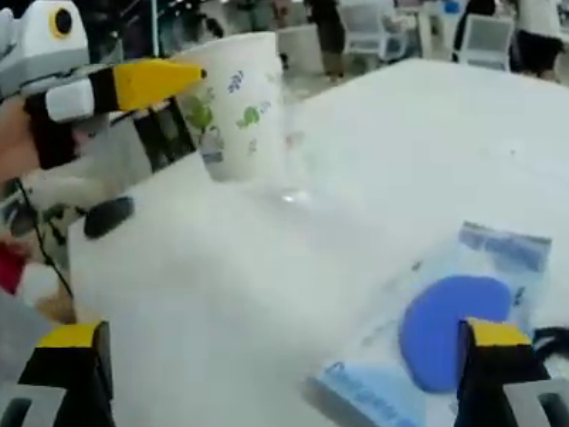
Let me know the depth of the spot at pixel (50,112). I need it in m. 0.131 m
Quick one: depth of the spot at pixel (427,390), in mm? 156 mm
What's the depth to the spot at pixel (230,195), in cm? 42.5 cm
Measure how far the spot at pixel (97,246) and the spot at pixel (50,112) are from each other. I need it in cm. 31.6 cm
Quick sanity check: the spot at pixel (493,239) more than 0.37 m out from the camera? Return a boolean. false
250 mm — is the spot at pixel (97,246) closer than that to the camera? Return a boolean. false
